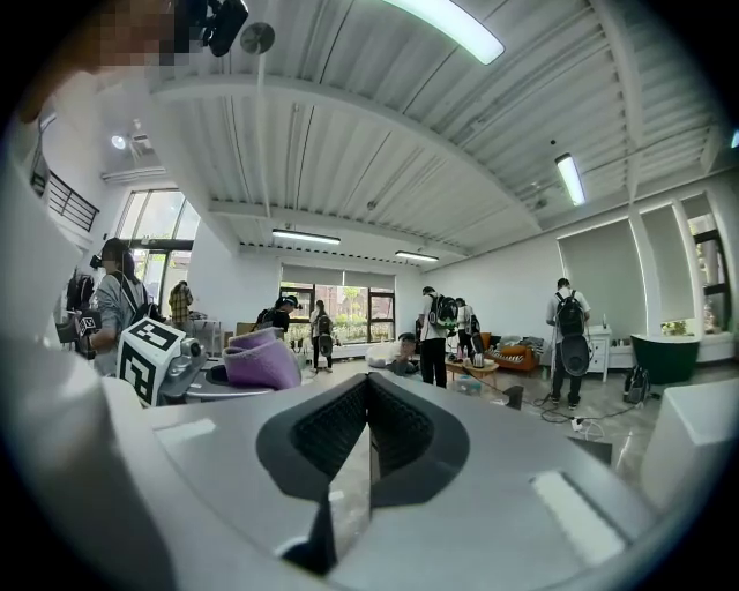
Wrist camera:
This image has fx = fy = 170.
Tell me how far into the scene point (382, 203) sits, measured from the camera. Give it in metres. 2.565m.
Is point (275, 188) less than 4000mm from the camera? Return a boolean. True
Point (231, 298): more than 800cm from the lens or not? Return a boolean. False
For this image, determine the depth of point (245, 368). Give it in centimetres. 15.2cm.
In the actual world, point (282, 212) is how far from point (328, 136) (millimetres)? 1544mm.
